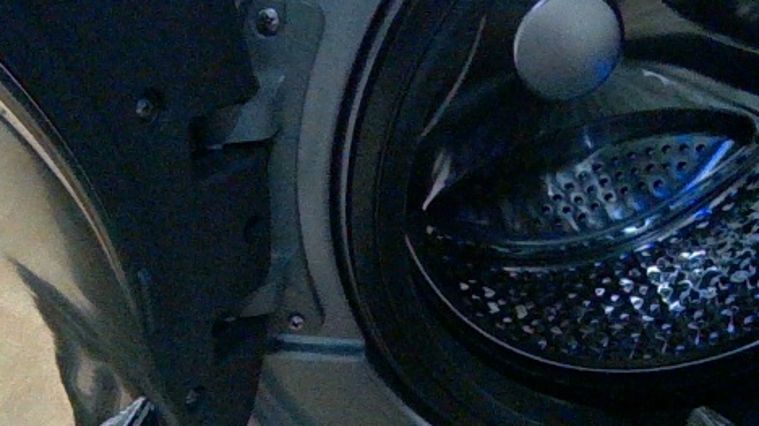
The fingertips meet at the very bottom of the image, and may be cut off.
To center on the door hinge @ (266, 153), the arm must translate left.
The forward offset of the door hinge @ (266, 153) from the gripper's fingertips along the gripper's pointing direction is 20cm.
